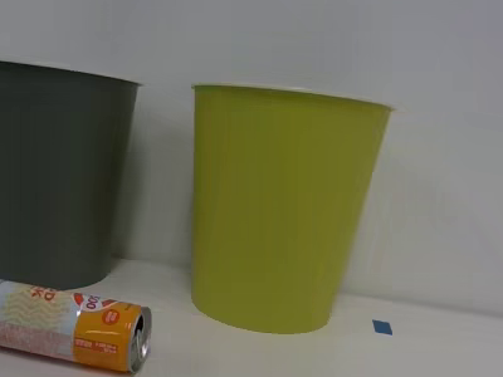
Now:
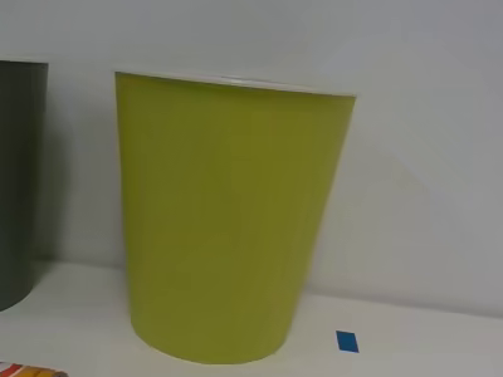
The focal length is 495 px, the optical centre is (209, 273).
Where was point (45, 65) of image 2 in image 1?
[135, 85]
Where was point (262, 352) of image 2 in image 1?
[306, 327]
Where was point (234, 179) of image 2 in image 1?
[290, 168]
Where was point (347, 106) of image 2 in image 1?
[384, 114]
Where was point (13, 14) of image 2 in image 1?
[109, 51]
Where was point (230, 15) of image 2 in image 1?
[286, 53]
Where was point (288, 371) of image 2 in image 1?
[330, 342]
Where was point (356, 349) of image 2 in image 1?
[390, 334]
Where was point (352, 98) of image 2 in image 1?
[389, 109]
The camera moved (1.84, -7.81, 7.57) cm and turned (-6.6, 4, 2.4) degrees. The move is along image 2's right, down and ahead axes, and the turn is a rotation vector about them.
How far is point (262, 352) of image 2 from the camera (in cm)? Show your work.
In image 1: (306, 327)
Lens distortion: small
Corrected for the turn = (306, 327) rotated by (6.6, -4, -2.4) degrees = (271, 266)
Parallax in y = 266 - 352 = -86 px
Pixels from centre = 266 - 273 = -7 px
Depth = (focal length * move down - pixels from centre * move ahead) / parallax = (495 * (-7.81) - (-7) * 7.57) / (-86) = (-3865.95 - (-52.99)) / (-86) = -3812.96 / (-86) = 44.3 cm
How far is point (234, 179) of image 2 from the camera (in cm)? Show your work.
In image 1: (290, 168)
Lens distortion: small
Corrected for the turn = (290, 168) rotated by (6.6, -4, -2.4) degrees = (251, 105)
Parallax in y = 105 - 179 = -74 px
Pixels from centre = 105 - 273 = -168 px
Depth = (focal length * move down - pixels from centre * move ahead) / parallax = (495 * (-7.81) - (-168) * 7.57) / (-74) = (-3865.95 - (-1271.76)) / (-74) = -2594.19 / (-74) = 35.1 cm
